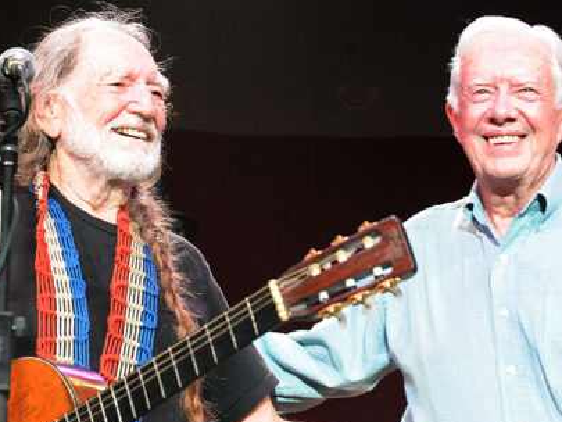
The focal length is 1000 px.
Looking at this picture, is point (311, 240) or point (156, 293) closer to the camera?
point (156, 293)

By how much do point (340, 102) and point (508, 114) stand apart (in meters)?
2.38

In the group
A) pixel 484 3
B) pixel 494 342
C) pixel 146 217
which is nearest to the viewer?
pixel 494 342

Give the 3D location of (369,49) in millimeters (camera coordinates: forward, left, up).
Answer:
(4921, -434, 790)

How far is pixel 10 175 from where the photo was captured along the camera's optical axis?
2211mm

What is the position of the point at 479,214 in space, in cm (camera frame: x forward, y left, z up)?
(271, -53, -1)

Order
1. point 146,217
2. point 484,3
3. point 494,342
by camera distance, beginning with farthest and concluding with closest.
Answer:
point 484,3
point 146,217
point 494,342

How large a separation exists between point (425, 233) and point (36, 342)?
1.10 m

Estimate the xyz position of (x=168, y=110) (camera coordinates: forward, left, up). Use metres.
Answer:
(3.40, 0.38, 0.34)

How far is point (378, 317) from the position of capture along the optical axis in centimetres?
277

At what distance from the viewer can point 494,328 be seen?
2535mm

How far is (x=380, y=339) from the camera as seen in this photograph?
9.13ft

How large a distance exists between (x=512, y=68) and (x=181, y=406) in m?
1.28

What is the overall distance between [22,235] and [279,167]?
229cm

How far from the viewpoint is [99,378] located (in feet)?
8.22

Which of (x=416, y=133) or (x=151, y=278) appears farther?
(x=416, y=133)

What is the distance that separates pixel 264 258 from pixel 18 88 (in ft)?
8.93

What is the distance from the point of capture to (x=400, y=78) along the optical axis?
493 cm

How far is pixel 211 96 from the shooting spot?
16.5 ft

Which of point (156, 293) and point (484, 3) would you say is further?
point (484, 3)

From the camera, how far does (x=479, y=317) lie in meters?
2.57

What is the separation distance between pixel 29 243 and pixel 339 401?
2.36 m

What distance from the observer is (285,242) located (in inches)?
193
